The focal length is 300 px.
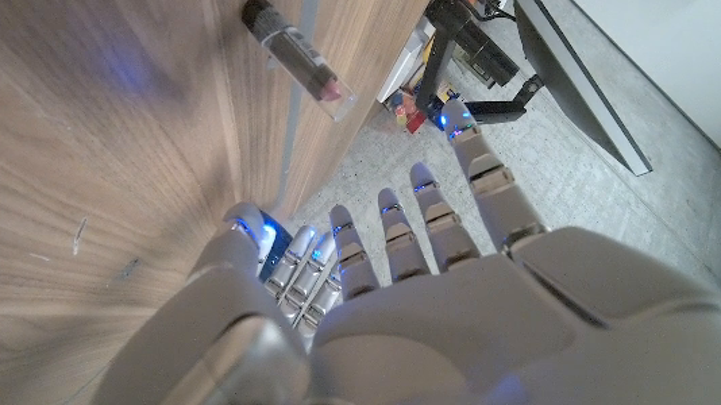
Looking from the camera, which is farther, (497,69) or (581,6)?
(581,6)

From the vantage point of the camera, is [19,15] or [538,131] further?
[538,131]

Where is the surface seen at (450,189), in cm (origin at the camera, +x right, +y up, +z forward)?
(31.4, 4.1, 107.1)

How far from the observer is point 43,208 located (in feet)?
0.479

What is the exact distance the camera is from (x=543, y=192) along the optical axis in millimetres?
1213

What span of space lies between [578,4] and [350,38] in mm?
1952

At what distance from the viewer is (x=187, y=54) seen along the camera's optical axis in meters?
0.148

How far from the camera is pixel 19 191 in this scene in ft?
0.423

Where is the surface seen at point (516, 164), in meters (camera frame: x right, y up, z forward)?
(0.614, 0.140, 1.213)

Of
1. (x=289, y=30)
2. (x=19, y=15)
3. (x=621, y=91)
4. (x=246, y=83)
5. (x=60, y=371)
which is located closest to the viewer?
(x=19, y=15)

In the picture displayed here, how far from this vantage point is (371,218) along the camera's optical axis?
3.081ft

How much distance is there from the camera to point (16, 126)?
10.9 centimetres

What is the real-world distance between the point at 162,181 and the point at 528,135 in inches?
54.49

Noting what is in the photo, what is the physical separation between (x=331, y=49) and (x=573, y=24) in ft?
6.104

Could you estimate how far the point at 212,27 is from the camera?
0.149 meters

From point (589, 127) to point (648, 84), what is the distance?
155.7 centimetres

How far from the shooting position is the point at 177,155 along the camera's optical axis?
0.201m

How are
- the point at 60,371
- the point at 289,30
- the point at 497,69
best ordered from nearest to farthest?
the point at 289,30, the point at 60,371, the point at 497,69

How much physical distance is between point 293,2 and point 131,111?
0.357 ft

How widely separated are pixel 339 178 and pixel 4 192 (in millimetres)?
820

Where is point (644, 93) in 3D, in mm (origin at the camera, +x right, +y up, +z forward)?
(1423, 502, 1565)

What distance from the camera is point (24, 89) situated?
10.3cm

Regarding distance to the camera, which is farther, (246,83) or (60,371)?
(60,371)
